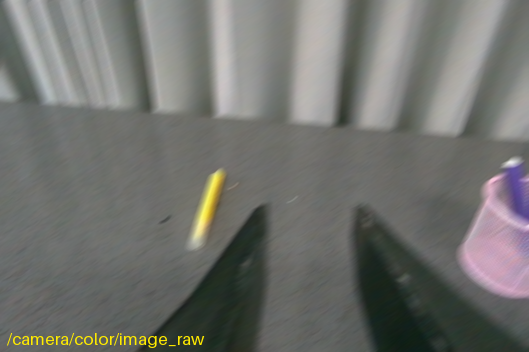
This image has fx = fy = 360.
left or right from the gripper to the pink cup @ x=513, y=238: Right.
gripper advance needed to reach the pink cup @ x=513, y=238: 0.168 metres.
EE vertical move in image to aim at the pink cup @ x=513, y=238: Down.
